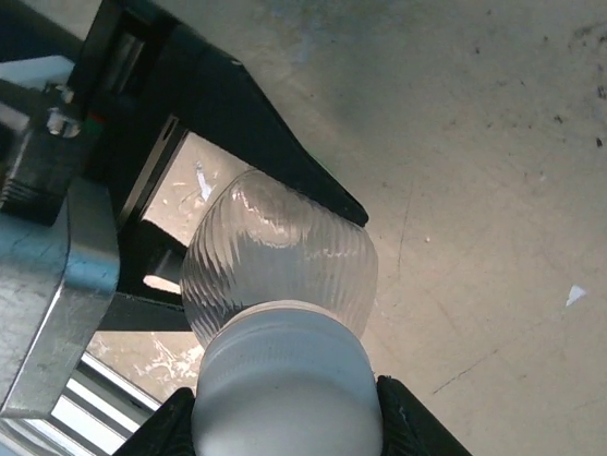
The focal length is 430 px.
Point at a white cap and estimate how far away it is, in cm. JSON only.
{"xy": [288, 415], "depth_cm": 8.1}
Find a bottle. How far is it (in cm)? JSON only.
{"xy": [278, 277], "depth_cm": 13.4}
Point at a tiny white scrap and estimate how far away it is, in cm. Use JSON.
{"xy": [577, 294], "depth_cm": 26.5}
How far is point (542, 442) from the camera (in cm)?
28.9
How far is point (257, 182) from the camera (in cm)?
13.8
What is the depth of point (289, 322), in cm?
9.0
